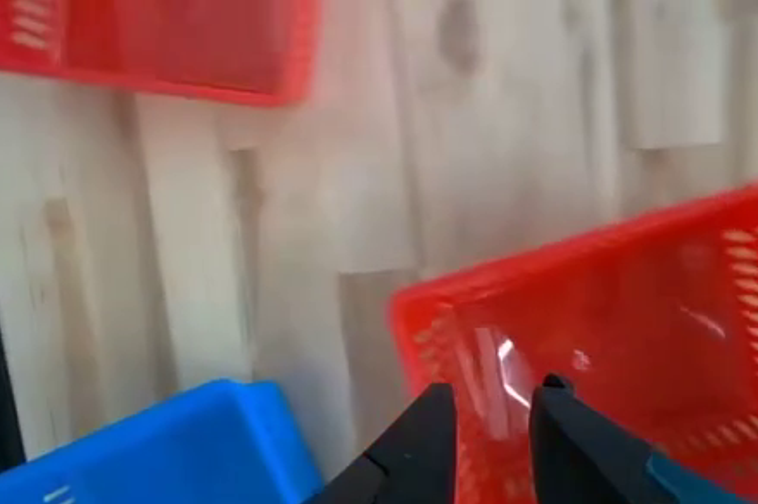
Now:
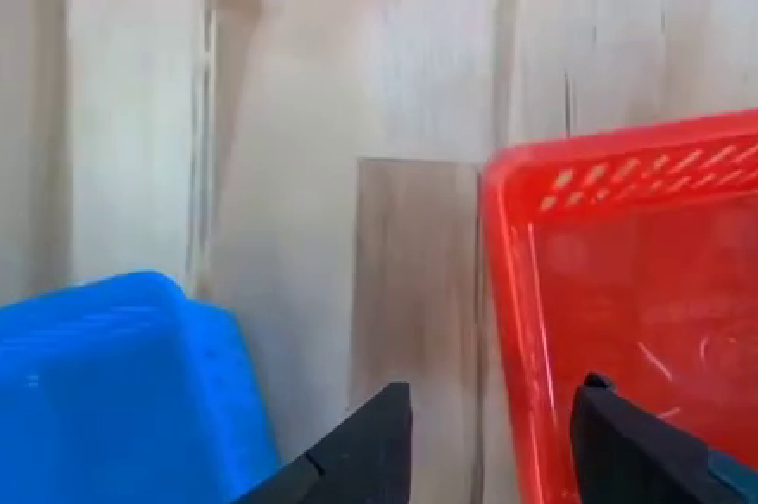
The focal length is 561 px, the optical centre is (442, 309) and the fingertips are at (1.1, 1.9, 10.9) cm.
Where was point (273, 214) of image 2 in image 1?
[290, 317]
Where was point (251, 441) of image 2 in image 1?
[294, 467]
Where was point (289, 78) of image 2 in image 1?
[288, 231]
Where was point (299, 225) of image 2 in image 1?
[307, 321]
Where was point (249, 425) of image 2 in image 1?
[292, 457]
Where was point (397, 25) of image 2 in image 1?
[346, 190]
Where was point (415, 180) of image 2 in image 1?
[373, 283]
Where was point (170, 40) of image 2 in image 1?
[213, 220]
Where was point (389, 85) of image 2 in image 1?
[348, 227]
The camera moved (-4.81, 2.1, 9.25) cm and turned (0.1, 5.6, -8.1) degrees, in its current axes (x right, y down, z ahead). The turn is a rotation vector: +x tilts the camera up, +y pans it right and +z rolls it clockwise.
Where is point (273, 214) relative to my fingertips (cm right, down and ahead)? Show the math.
Match in image 1: (290, 317)
Lens distortion: small
With the camera's turn undone = (290, 317) rotated by (-0.1, -5.6, 8.1) degrees = (230, 292)
Shift in y = 292 - 214 = 78 px
Pixels from centre = 292 - 309 = -17 px
Depth = (focal length · move down - pixels from centre · move ahead) / shift = (561 · 2.1 - (-17) · 9.25) / 78 = (1178.1 - (-157.25)) / 78 = 1335.35 / 78 = 17.1 cm
Right of the camera = (x - centre x) · depth / focal length = (273 - 442) · 17.1 / 561 = -5.2 cm
Down from the camera = (y - centre y) · depth / focal length = (214 - 309) · 17.1 / 561 = -2.9 cm
Offset = (right, down, depth) - fingertips = (-5.2, -2.9, 17.1) - (1.1, 1.9, 10.9) = (-6.3, -4.8, 6.2) cm
Between the fingers? no
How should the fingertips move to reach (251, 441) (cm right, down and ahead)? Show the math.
Match in image 1: (294, 467)
Lens distortion: small
With the camera's turn undone = (294, 467) rotated by (-0.1, -5.6, 8.1) degrees = (212, 446)
Shift in x = 212 - 251 = -39 px
Pixels from centre = 212 - 442 = -230 px
Depth = (focal length · move right - pixels from centre · move ahead) / shift = (561 · (-4.81) - (-230) · 9.25) / (-39) = (-2698.41 - (-2127.5)) / (-39) = -570.91 / (-39) = 14.6 cm
Right of the camera = (x - centre x) · depth / focal length = (251 - 442) · 14.6 / 561 = -5.0 cm
Down from the camera = (y - centre y) · depth / focal length = (441 - 309) · 14.6 / 561 = 3.4 cm
Offset = (right, down, depth) - fingertips = (-5.0, 3.4, 14.6) - (1.1, 1.9, 10.9) = (-6.1, 1.5, 3.7) cm
Between the fingers? no
